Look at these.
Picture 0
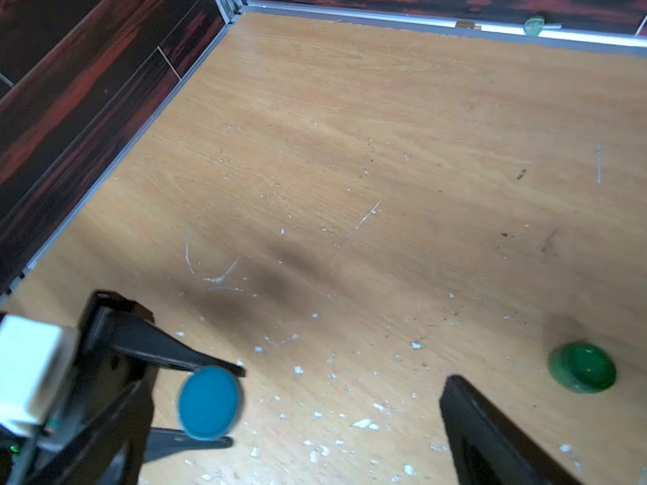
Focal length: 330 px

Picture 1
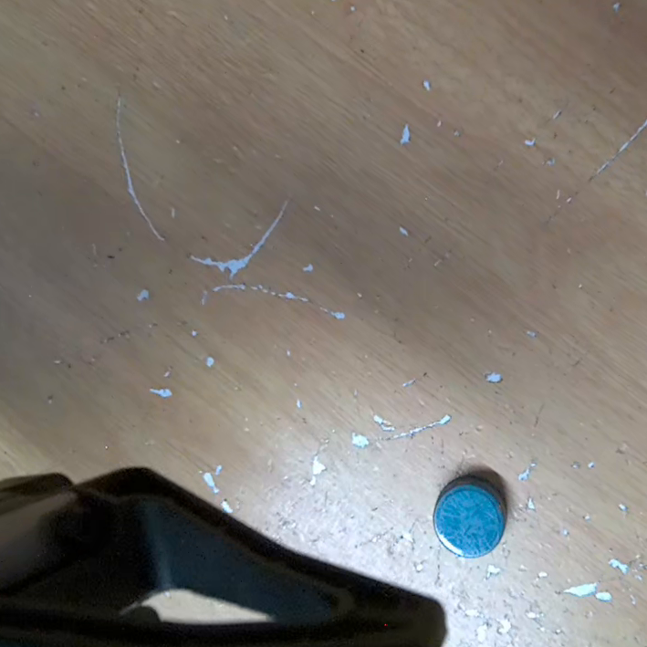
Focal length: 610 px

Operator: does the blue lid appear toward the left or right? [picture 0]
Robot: left
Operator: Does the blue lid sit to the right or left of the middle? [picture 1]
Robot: right
